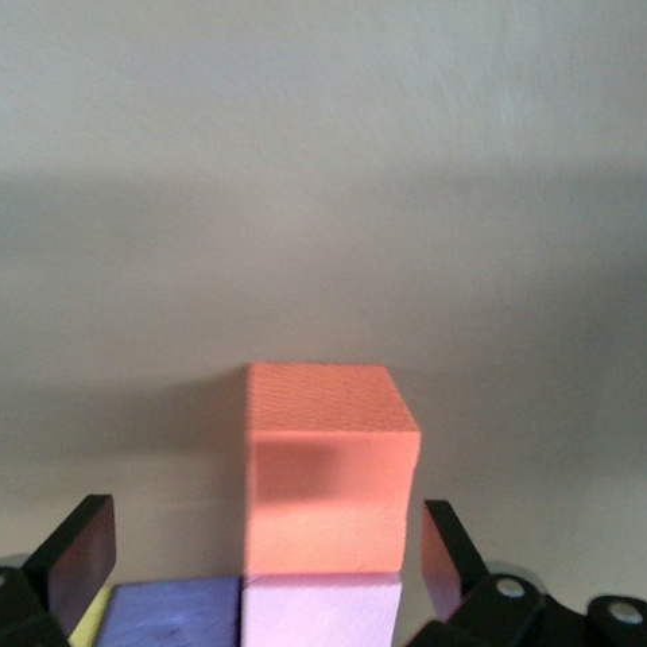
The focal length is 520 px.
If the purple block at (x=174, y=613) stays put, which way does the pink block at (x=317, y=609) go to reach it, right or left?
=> left
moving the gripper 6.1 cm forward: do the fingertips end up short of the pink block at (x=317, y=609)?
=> no
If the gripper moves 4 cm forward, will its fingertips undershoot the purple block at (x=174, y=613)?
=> yes
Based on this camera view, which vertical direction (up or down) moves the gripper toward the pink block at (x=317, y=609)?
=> down
